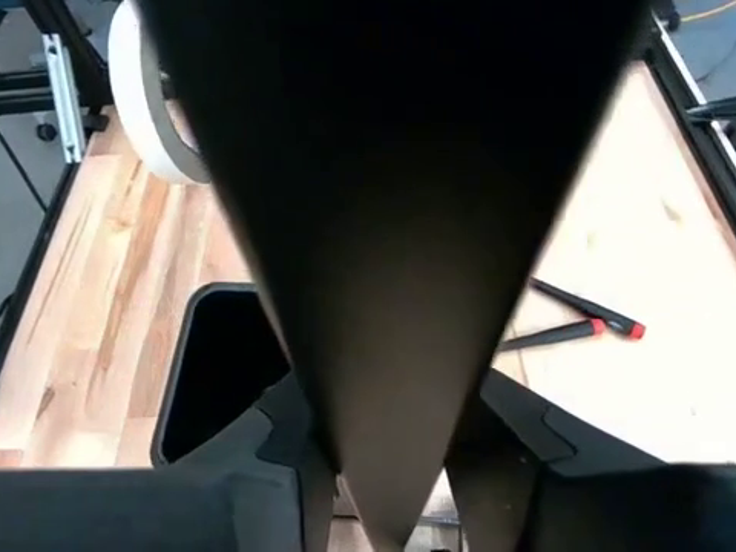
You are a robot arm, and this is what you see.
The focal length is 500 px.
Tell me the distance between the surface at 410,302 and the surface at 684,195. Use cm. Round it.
roughly 58 cm
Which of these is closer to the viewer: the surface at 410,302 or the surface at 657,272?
the surface at 410,302
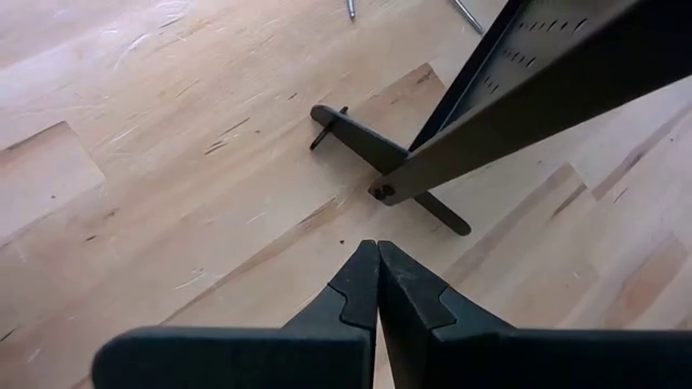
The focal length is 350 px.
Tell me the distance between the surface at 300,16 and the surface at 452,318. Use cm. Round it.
roughly 25 cm
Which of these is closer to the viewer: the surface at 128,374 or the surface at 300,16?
the surface at 128,374
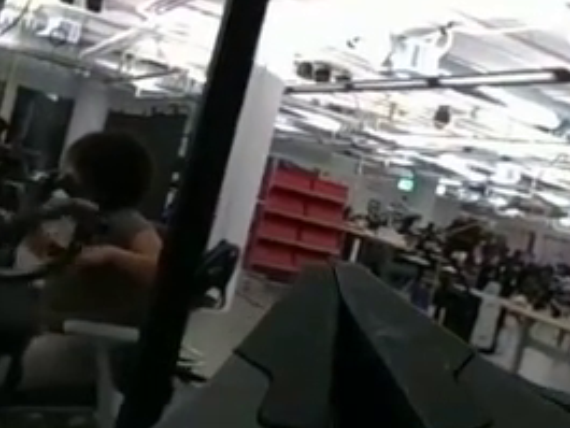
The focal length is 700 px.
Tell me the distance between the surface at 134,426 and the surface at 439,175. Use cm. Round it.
roughly 498 cm
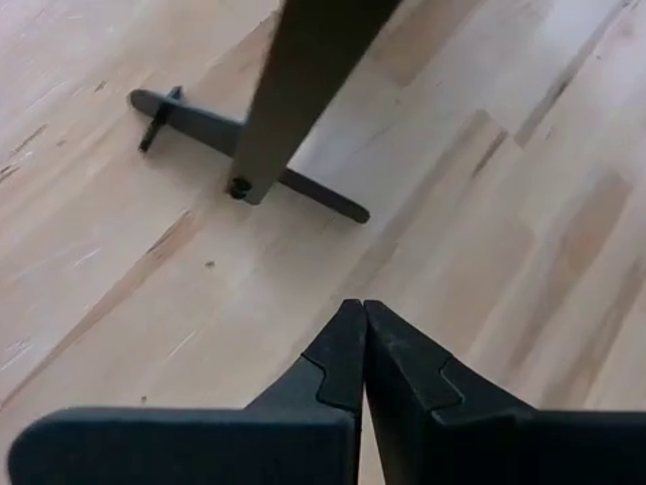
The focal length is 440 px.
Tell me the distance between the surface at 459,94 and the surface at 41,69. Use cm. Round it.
roughly 24 cm
